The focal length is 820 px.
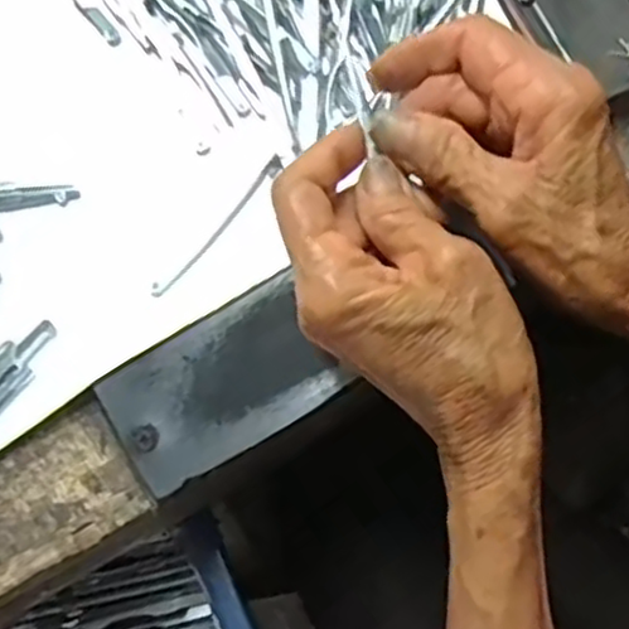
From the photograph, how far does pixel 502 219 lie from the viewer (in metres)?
0.254

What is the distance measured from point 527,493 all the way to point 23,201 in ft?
0.810

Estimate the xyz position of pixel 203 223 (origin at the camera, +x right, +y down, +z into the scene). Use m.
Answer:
(-0.045, -0.037, 0.356)

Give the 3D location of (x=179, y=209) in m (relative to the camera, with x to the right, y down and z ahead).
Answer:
(-0.056, -0.044, 0.363)

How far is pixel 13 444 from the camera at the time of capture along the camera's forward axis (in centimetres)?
33.5

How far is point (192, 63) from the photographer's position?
1.244 ft

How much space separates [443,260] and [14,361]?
0.614 ft

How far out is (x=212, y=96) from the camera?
374 millimetres

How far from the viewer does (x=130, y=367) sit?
332 millimetres

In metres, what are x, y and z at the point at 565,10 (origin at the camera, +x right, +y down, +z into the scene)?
(0.113, -0.137, 0.369)

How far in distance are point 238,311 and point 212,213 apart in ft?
0.166

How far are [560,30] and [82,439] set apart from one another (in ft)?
0.881

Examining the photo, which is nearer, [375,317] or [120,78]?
[375,317]

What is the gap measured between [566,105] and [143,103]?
202 millimetres

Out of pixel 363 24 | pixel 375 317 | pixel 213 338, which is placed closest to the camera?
pixel 375 317

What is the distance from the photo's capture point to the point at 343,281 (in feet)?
0.805

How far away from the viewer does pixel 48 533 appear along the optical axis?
12.73 inches

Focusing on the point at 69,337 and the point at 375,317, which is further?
the point at 69,337

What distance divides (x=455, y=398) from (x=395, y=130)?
9.5 centimetres

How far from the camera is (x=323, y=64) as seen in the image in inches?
14.26

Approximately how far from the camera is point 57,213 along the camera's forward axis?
36.8 centimetres

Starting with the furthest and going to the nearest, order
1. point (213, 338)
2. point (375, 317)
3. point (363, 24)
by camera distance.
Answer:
1. point (363, 24)
2. point (213, 338)
3. point (375, 317)

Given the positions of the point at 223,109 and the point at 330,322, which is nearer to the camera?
the point at 330,322
